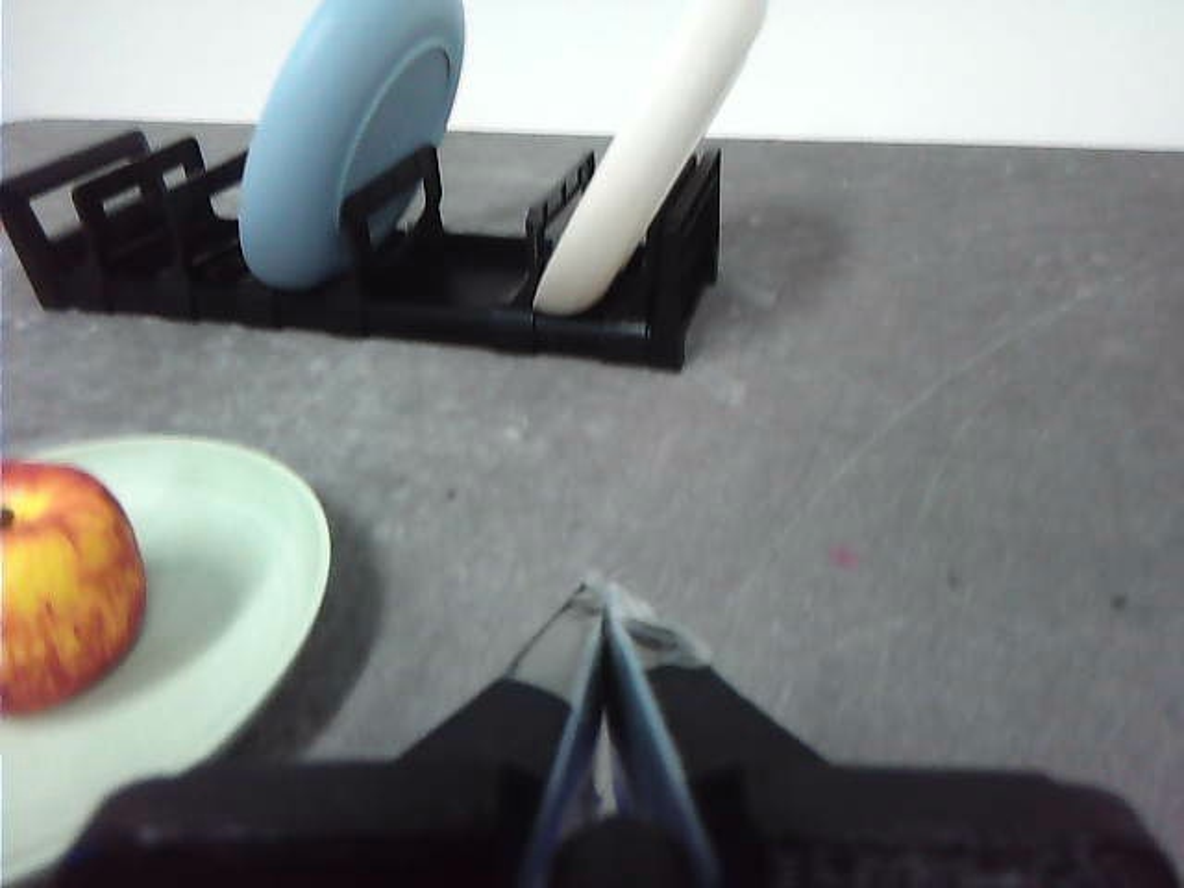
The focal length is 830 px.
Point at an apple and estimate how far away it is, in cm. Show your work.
Pixel: (63, 583)
Endpoints: (73, 698), (74, 465)
Size in pixels = √((74 - 73)² + (698 - 465)²) = 233 px
Real size ≈ 7.2 cm
Depth = focal length · real size / size in pixels = 830 · 7.2 / 233 = 25.6 cm
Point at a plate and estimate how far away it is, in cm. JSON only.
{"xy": [224, 576], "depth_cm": 31.4}
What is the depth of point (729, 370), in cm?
41.5
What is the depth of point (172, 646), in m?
0.287
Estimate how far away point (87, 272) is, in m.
0.493
